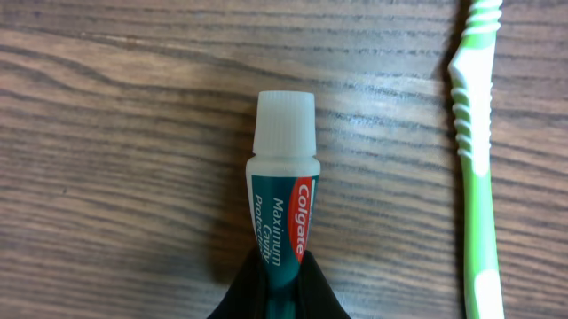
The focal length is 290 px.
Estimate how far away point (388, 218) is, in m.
0.099
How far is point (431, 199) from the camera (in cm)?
9.8
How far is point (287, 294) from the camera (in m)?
0.078
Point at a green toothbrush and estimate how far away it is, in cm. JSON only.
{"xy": [470, 67], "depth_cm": 9.0}
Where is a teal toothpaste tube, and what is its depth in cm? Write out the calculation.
Position in the image: (282, 167)
Endpoints: (250, 205), (312, 205)
Size in pixels = 312 - 250 = 62 px
True size ~ 1.7 cm
Depth = focal length * true size / size in pixels = 290 * 1.7 / 62 = 8.0 cm
